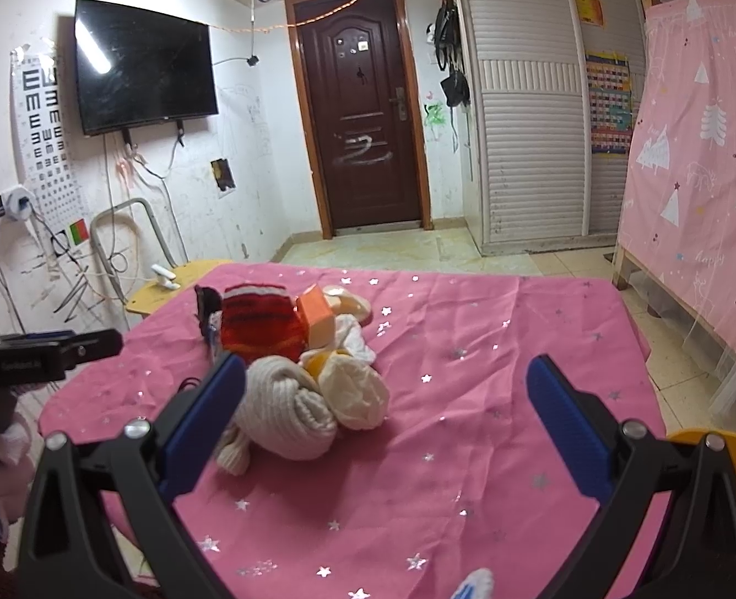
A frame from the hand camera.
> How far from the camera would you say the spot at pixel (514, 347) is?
10.7 inches
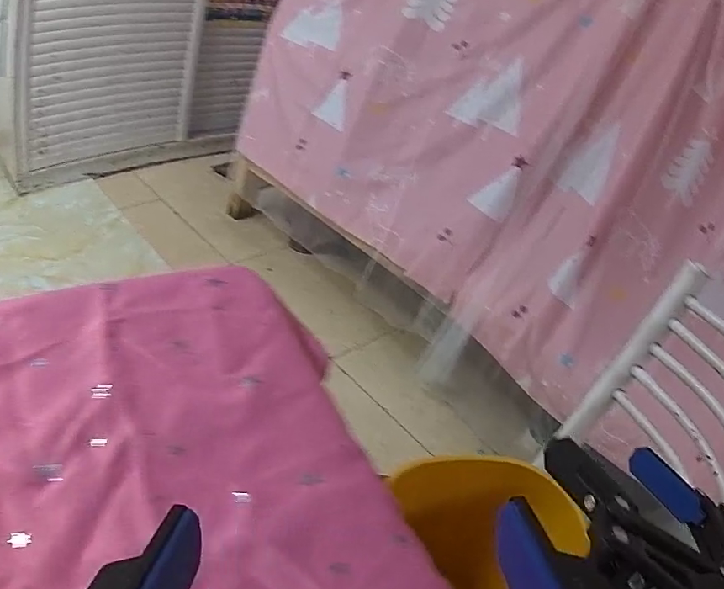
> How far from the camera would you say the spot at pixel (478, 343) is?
52.1 inches
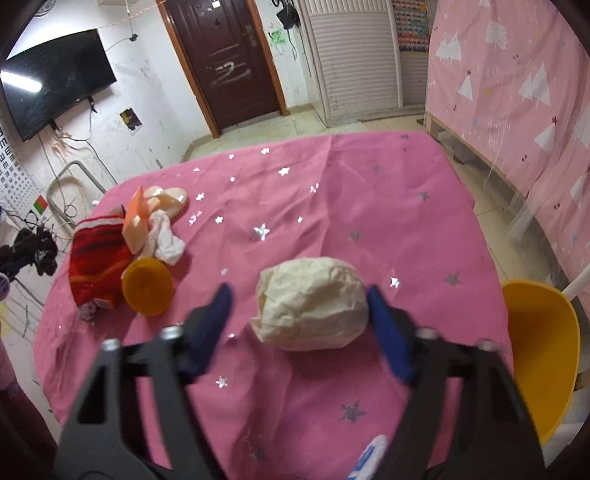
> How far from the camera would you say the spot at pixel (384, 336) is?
3.3 inches
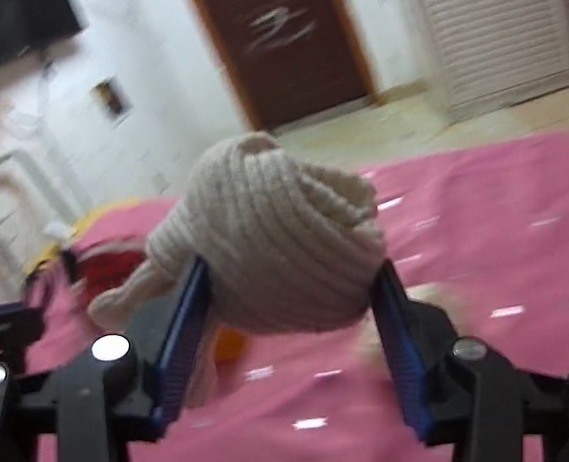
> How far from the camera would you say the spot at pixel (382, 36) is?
91.8 inches
